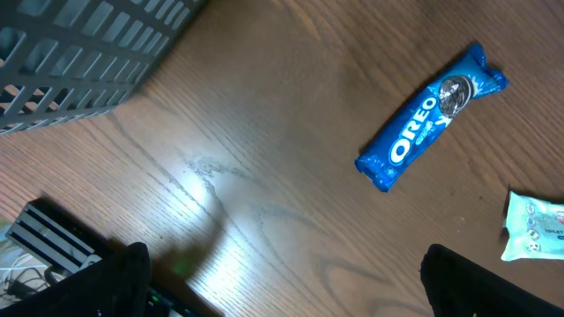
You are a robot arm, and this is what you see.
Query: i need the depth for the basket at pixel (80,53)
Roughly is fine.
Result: 200 millimetres
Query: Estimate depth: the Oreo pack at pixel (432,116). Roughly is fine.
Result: 332 millimetres
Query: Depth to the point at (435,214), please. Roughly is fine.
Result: 378 millimetres
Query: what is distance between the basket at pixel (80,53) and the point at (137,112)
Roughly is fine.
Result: 167 millimetres
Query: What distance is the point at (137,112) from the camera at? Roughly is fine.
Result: 361 millimetres
